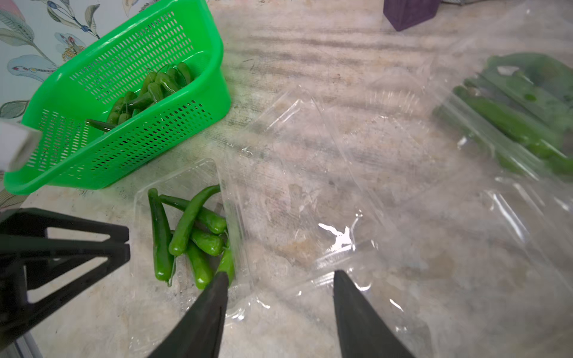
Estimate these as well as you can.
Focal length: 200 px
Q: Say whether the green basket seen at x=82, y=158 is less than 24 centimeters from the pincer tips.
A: Nope
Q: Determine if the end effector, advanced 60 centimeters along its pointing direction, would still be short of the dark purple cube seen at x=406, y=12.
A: Nope
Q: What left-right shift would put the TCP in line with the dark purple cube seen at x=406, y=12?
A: Right 18.8 centimeters
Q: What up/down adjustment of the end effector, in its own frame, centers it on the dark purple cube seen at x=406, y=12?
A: Up 15.2 centimeters
